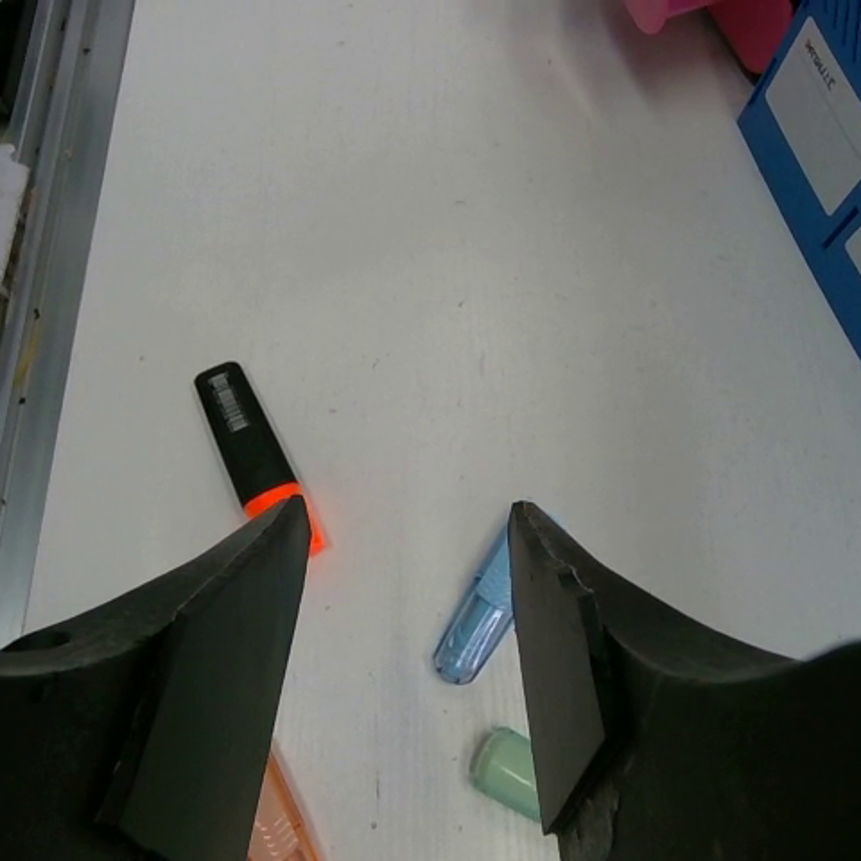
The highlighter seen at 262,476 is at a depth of 32.0 cm.
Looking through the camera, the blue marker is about 30.3 cm away.
